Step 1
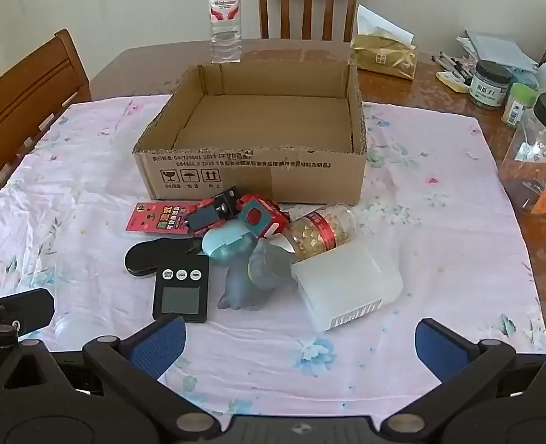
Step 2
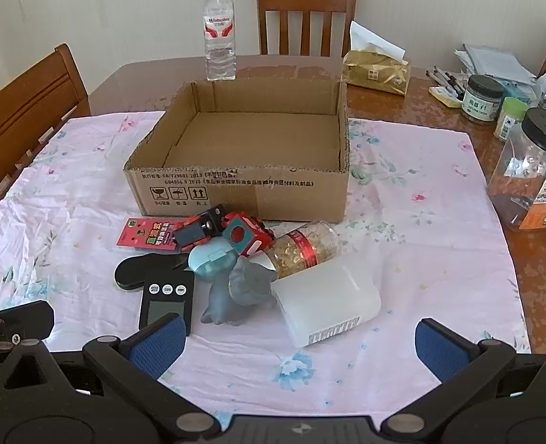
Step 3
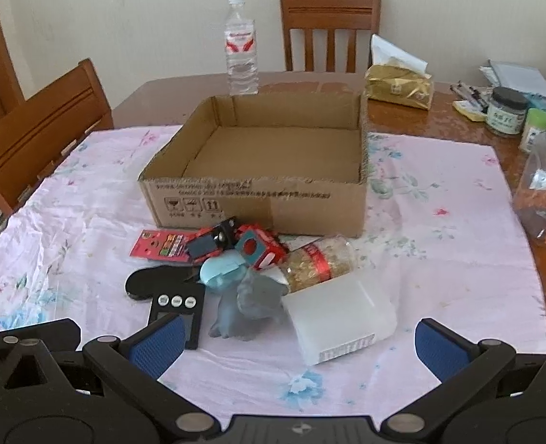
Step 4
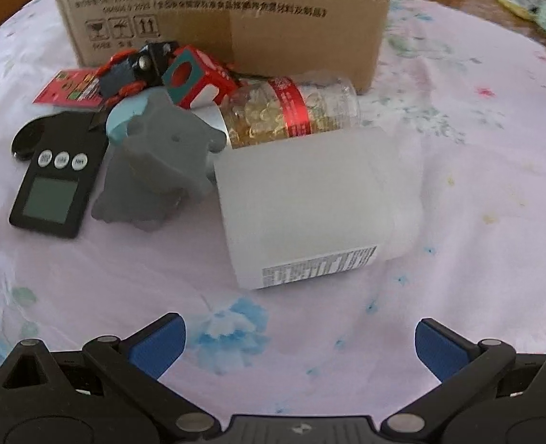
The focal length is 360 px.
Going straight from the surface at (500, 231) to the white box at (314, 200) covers 121 mm.
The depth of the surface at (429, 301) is 160 mm.
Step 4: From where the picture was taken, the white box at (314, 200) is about 149 mm away.
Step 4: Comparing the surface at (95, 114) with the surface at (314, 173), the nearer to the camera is the surface at (314, 173).
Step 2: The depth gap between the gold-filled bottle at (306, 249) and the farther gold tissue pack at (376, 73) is 291 mm.
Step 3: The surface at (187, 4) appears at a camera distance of 1290 mm.
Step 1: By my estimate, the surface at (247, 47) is 744 mm from the camera.
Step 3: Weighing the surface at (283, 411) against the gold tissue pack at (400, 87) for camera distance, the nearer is the surface at (283, 411).
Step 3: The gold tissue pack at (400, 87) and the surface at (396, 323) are 496 mm apart.
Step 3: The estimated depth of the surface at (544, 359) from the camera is 70 mm.
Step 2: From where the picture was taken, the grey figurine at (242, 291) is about 296 mm away.
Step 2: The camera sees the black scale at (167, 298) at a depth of 336 mm.
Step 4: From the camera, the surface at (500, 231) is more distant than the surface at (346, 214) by 34 mm.
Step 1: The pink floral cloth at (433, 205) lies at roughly 399 mm from the camera.
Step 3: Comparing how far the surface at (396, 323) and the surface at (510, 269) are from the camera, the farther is the surface at (510, 269).
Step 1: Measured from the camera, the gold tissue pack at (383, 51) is 603 mm away.
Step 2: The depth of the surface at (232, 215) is 367 mm.
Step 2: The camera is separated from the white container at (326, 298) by 303 mm.
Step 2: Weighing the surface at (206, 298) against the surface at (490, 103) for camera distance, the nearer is the surface at (206, 298).
